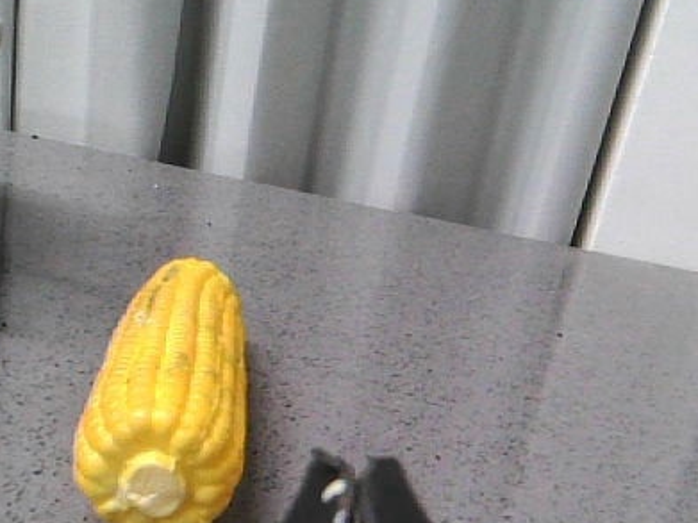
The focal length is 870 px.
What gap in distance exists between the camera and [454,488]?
1.053 feet

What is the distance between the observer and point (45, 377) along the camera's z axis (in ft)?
1.124

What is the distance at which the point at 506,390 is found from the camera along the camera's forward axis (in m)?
0.411

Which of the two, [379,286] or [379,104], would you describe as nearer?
[379,286]

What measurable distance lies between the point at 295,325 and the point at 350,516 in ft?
1.119

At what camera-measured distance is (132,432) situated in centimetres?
24.0

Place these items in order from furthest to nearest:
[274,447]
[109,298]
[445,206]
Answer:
[445,206], [109,298], [274,447]

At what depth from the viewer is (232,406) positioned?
0.266m

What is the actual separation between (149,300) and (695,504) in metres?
0.227

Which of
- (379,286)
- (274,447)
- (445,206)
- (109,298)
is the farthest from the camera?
(445,206)

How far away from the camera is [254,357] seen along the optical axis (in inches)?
15.48

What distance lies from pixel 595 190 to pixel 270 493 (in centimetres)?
47.2

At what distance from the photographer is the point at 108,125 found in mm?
680

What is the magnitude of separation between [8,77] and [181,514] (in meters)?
0.529

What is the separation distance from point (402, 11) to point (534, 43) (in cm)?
10.4

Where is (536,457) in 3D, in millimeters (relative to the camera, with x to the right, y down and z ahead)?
(77, 80, 355)

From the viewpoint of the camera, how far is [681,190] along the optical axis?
2.184 feet

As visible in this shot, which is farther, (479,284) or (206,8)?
(206,8)

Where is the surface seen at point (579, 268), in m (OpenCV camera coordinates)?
(0.167, 0.005, 0.631)

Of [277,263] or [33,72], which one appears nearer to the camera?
[277,263]

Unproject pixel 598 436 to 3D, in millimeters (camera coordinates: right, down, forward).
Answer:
(111, 78, 385)

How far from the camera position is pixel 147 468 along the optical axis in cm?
24.0

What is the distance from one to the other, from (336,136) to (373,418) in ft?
1.289
